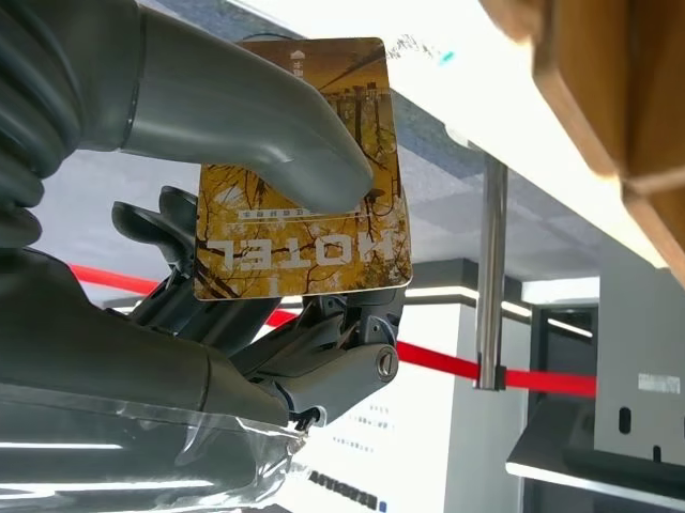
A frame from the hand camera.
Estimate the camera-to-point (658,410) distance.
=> It's roughly 0.79 meters from the lens.
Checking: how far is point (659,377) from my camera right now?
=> Somewhere near 0.81 meters.
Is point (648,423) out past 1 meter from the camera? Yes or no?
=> no
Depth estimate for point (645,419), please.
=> Roughly 0.80 meters.
